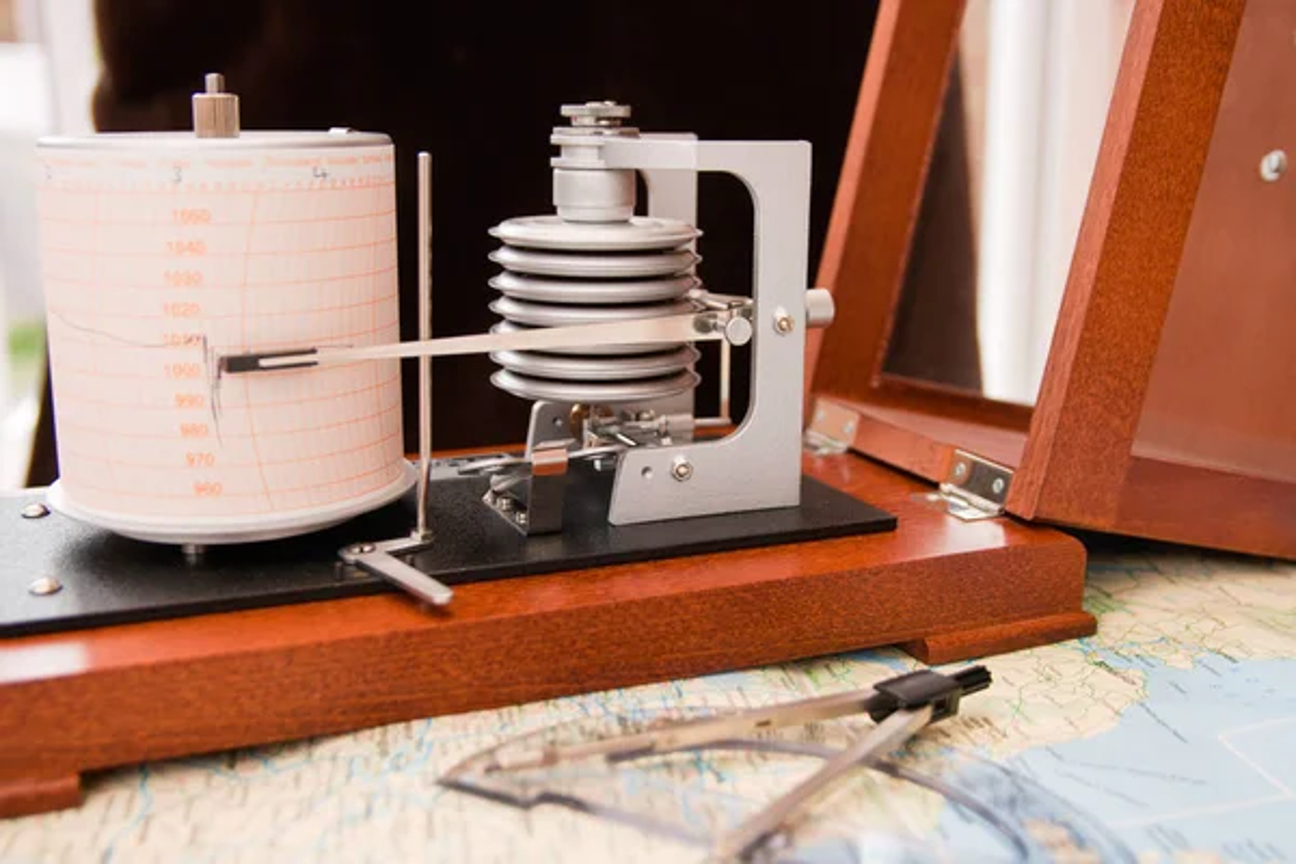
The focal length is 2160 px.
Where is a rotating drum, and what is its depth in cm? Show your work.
Pixel: (208, 299)
Edges: (204, 139), (238, 541)
Span in the image = sqrt((238 - 204)^2 + (541 - 139)^2) = 403 px
Real span ≈ 9.5 cm
Distance = focal length * real span / span in the image = 2160 * 9.5 / 403 = 50.9 cm
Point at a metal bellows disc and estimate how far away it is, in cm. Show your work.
Pixel: (595, 297)
Edges: (491, 286), (692, 309)
Span in the image = sqrt((692 - 491)^2 + (309 - 286)^2) = 202 px
Real span ≈ 5.2 cm
Distance = focal length * real span / span in the image = 2160 * 5.2 / 202 = 55.6 cm
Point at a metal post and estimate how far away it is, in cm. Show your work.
Pixel: (424, 335)
Edges: (424, 154), (424, 538)
Span in the image = 538 - 154 = 384 px
Real span ≈ 9.4 cm
Distance = focal length * real span / span in the image = 2160 * 9.4 / 384 = 52.9 cm
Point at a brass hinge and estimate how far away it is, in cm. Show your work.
Pixel: (975, 487)
Edges: (927, 495), (1011, 480)
Span in the image = sqrt((1011 - 927)^2 + (495 - 480)^2) = 85 px
Real span ≈ 2.4 cm
Distance = focal length * real span / span in the image = 2160 * 2.4 / 85 = 61.0 cm
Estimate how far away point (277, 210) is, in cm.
50.3
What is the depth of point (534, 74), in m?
0.686
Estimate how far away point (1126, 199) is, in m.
0.574
